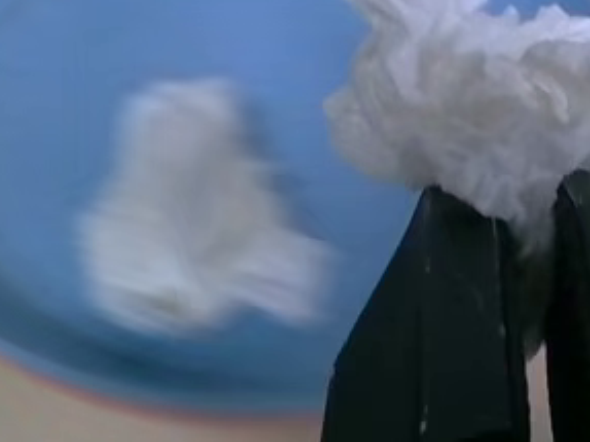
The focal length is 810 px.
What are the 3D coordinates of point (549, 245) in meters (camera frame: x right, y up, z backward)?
(0.024, -0.002, -0.075)

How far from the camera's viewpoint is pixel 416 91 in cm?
8.3

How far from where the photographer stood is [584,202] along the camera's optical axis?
7.1cm

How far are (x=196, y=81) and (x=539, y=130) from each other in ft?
0.558

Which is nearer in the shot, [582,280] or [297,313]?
[582,280]

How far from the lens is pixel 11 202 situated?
206 millimetres

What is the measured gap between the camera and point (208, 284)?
19.2 cm

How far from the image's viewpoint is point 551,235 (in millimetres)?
75

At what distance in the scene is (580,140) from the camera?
0.076 meters

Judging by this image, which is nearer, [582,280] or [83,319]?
[582,280]

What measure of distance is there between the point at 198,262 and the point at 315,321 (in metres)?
0.032

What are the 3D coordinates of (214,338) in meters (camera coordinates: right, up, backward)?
(-0.016, -0.025, -0.182)

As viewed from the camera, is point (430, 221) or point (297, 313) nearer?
point (430, 221)

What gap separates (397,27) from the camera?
0.281ft

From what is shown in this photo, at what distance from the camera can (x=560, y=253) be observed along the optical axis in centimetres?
7.3

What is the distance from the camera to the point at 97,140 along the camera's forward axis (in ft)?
0.728

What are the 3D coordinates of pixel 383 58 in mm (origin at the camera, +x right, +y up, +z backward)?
(9, 17, -86)

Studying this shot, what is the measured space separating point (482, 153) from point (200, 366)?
113mm

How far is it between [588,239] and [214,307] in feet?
0.417
